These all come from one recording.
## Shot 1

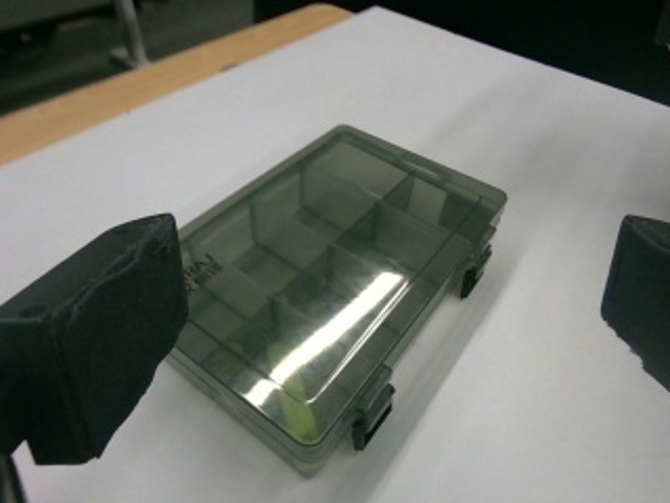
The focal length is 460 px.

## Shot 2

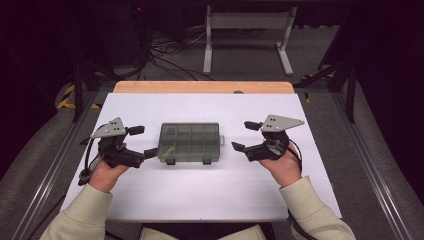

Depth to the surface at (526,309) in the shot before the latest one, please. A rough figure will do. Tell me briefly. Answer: Looks like 29 cm.
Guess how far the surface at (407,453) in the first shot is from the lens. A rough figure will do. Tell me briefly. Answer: Roughly 22 cm.
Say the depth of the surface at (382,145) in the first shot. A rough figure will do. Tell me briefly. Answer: About 32 cm.
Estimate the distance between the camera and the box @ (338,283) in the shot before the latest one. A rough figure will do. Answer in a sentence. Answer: The camera is 24 cm from the box @ (338,283) in the shot before the latest one.
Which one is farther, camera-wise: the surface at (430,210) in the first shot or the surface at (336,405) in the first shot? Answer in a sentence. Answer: The surface at (430,210) in the first shot is deeper.
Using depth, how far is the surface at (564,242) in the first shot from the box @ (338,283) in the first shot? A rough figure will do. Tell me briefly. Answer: 19 cm or so.
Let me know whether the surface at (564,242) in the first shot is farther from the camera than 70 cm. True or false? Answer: false
